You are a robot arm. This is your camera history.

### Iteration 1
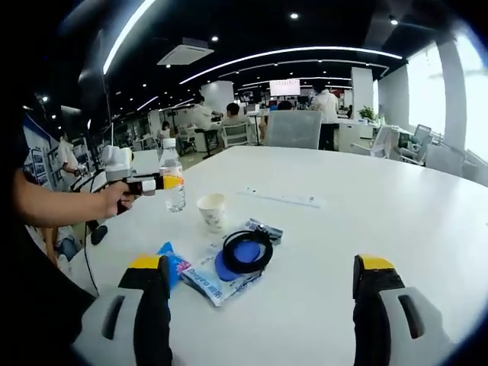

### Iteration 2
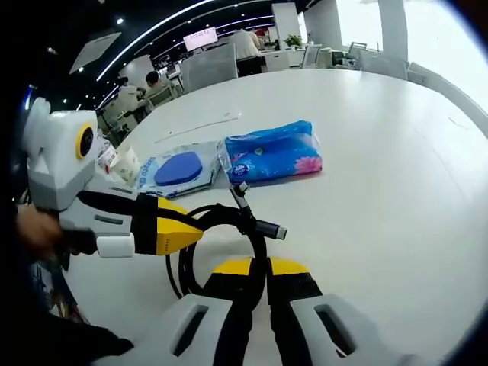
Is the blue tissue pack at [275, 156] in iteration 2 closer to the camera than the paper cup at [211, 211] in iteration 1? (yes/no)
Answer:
Yes.
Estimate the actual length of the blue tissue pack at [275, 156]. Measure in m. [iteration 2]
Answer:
0.131 metres.
